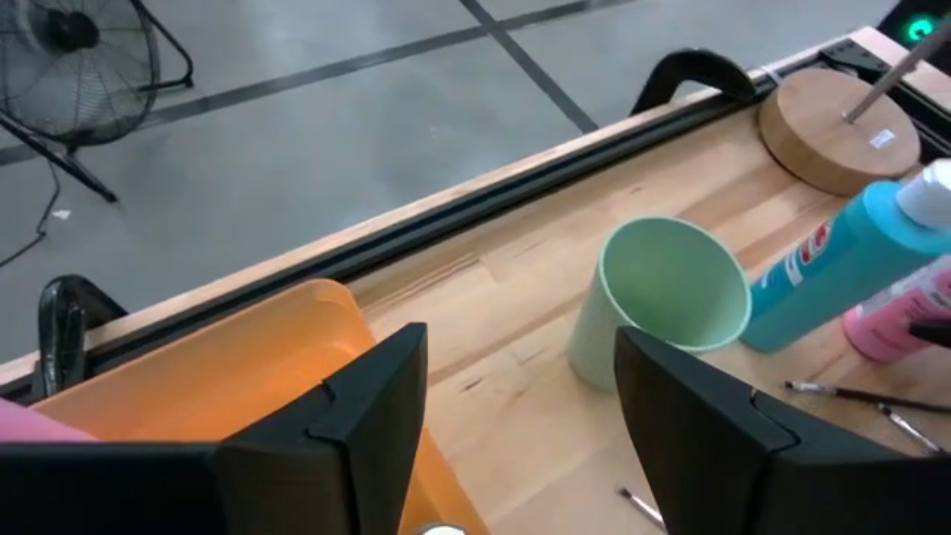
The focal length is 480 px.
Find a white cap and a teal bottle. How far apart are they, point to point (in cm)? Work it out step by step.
White cap: pixel (923, 198), depth ~ 23.7 cm
Teal bottle: pixel (886, 235), depth ~ 24.8 cm
Offset across the image ~ 2.0 cm
Depth offset = 24.8 - 23.7 = 1.1 cm
Distance = sqrt(offset across the image**2 + depth offset**2) = sqrt(2.0**2 + 1.1**2) = 2.3 cm
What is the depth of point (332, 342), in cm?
31.9
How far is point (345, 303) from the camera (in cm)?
27.5
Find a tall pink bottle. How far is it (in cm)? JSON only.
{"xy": [913, 299], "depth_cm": 33.7}
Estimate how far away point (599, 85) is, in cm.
188.1
